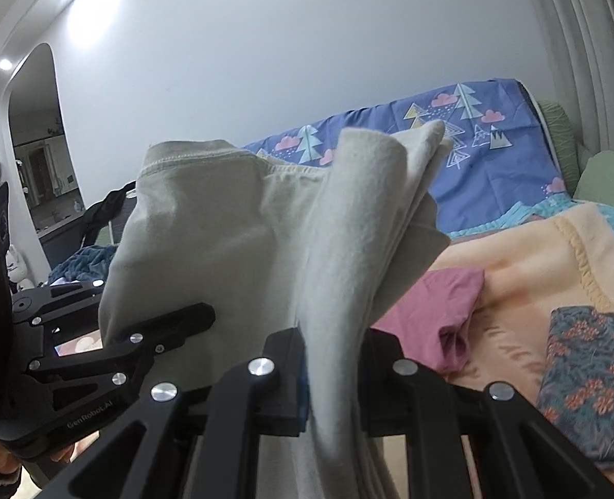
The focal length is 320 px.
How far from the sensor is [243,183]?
0.658ft

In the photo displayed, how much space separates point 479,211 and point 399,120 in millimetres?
428

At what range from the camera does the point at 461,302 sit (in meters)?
0.412

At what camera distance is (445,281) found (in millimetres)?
477

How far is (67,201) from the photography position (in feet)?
10.054

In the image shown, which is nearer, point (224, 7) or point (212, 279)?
point (212, 279)

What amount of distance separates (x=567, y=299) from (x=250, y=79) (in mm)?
1342

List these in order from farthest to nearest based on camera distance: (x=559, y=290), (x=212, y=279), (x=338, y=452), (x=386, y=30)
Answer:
(x=386, y=30) → (x=559, y=290) → (x=212, y=279) → (x=338, y=452)

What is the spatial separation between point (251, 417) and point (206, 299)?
123 millimetres

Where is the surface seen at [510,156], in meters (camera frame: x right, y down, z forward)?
(0.662, -0.294, 0.841)

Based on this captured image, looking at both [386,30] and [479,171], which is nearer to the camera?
[479,171]

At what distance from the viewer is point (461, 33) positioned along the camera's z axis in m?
0.964

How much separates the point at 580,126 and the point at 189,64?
178.7 cm

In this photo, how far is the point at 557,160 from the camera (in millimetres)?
799

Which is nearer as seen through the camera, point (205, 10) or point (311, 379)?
point (311, 379)

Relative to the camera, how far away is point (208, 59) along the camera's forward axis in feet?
3.976

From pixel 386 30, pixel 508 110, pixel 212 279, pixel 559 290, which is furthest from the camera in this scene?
pixel 386 30

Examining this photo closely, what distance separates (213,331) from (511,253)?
0.521 meters

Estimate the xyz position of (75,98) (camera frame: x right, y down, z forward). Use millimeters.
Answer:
(-1568, -948, 1484)

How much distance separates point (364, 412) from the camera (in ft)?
0.233

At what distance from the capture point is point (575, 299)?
378mm

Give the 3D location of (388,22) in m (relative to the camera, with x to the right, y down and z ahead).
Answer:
(0.321, -0.928, 1.015)
